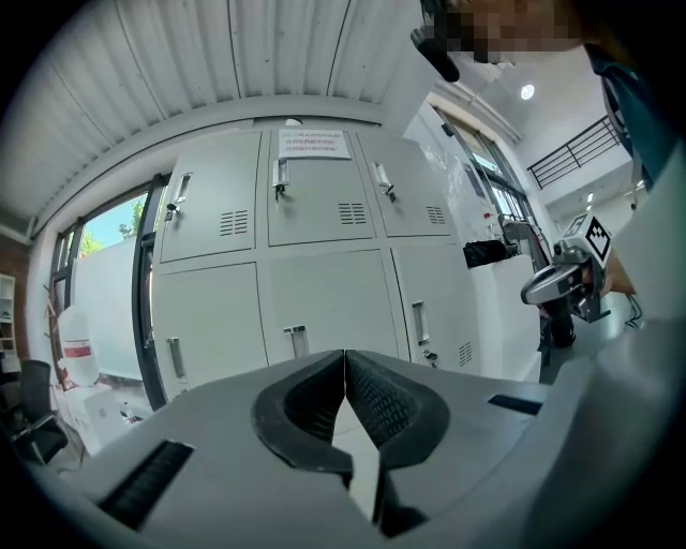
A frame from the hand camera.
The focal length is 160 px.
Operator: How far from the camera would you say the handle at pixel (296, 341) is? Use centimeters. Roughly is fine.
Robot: 32 centimeters, roughly.
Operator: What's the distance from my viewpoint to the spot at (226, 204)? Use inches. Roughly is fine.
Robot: Estimated at 13 inches.
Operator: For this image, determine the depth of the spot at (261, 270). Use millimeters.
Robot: Somewhere near 333 millimeters.
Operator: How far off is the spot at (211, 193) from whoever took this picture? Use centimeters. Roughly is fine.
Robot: 33 centimeters from the camera.
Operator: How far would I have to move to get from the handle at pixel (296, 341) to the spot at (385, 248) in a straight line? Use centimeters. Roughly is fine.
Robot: Straight line: 31 centimeters.
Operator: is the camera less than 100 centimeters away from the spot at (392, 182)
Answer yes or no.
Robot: Yes.
